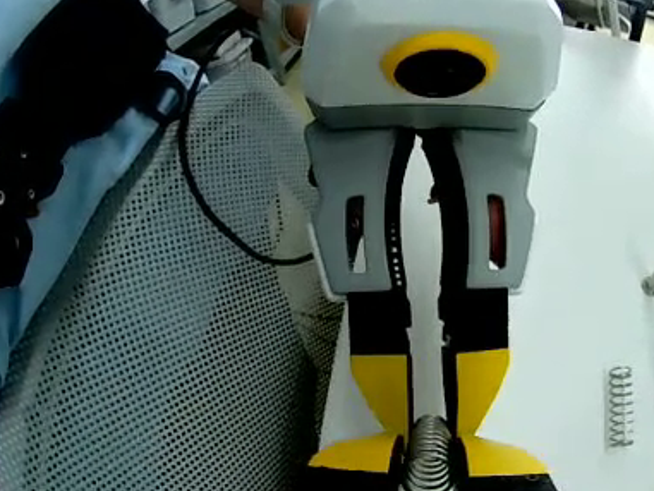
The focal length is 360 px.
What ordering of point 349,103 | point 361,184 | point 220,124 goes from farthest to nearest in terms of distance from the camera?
point 220,124 → point 361,184 → point 349,103

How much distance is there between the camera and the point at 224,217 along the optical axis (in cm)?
23.4

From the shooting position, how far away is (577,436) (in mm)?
154

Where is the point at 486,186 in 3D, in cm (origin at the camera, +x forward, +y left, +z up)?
(11.5, -5.4, 2.1)

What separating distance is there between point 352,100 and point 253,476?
0.730ft

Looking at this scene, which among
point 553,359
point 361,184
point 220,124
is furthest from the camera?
point 220,124

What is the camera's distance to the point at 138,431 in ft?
0.542

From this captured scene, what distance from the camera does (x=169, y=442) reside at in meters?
0.175

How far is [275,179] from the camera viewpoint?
26.7cm

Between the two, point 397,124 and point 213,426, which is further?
point 213,426

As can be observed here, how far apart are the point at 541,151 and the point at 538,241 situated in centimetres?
11.8

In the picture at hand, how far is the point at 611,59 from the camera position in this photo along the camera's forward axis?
1.376ft

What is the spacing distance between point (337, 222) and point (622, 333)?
21.1 cm

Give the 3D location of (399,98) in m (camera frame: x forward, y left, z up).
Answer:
(0.096, -0.019, 0.042)

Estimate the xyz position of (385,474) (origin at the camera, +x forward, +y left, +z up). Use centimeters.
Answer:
(7.7, -1.1, -5.7)

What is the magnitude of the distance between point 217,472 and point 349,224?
179 millimetres

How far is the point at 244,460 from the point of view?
0.203 m

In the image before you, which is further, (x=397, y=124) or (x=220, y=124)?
(x=220, y=124)

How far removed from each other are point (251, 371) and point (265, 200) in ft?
0.385

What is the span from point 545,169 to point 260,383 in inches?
11.86

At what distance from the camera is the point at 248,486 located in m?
0.195

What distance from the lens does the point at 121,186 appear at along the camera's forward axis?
0.598 ft
